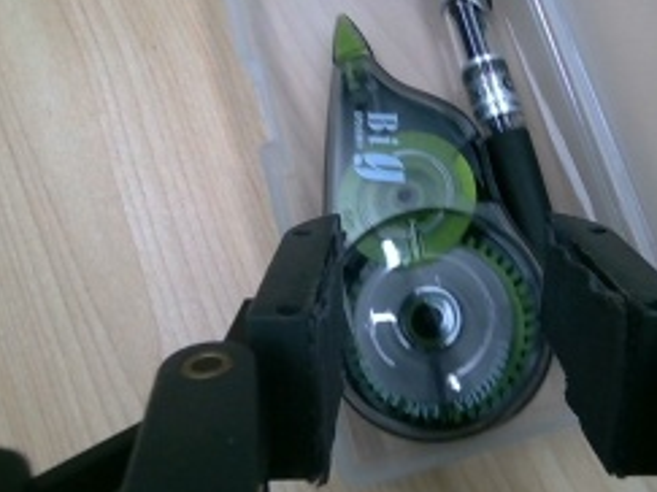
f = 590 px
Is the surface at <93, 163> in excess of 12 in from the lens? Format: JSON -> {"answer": false}
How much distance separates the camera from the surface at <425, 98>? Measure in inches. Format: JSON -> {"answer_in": 4.9}
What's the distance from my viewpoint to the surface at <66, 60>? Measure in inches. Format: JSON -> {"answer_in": 6.4}
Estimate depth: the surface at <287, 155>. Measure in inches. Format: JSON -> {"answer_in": 5.9}
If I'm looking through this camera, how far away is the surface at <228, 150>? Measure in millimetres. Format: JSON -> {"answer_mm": 152}
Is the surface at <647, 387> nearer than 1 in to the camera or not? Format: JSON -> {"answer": false}
